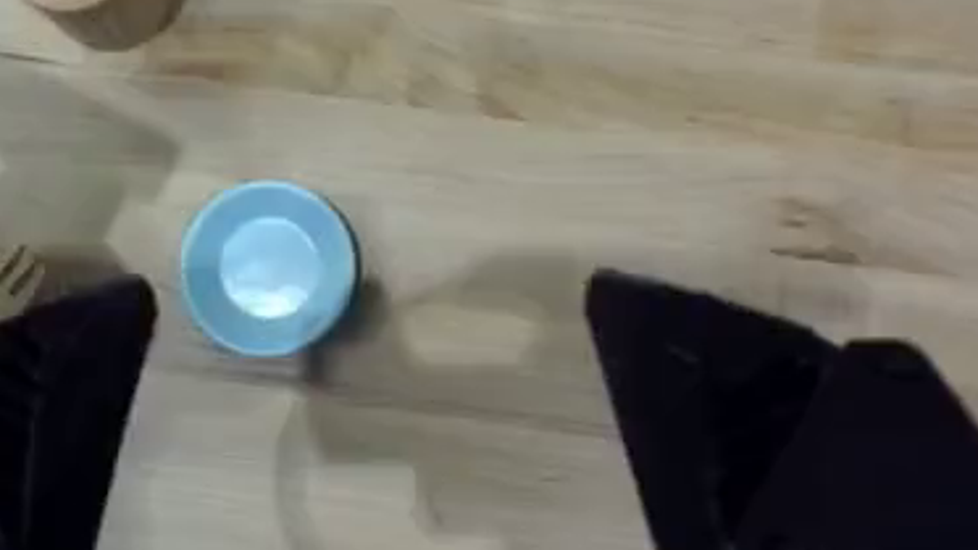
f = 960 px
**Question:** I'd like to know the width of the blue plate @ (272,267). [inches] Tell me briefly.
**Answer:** The breadth of the blue plate @ (272,267) is about 3.1 in.

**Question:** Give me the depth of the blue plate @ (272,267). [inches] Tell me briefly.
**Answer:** The estimated depth of the blue plate @ (272,267) from the camera is 17.0 in.

